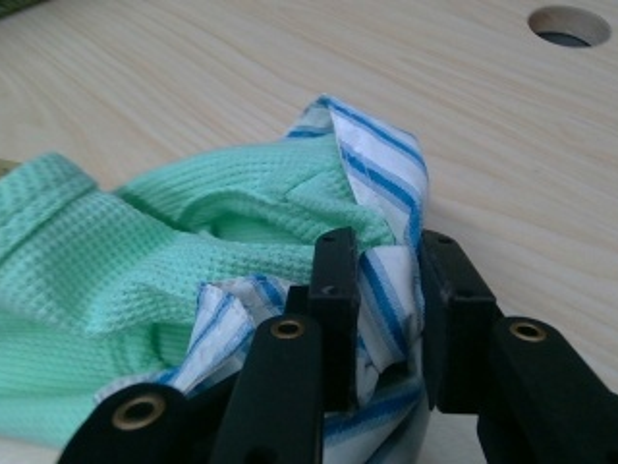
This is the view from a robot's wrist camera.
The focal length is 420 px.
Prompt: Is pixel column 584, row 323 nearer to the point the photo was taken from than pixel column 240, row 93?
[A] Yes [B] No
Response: A

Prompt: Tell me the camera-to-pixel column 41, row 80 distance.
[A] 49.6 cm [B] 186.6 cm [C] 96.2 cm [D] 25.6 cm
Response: D

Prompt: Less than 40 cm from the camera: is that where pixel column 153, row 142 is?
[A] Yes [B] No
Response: A

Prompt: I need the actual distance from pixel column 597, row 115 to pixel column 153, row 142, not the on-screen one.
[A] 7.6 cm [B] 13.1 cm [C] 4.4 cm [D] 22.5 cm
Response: D

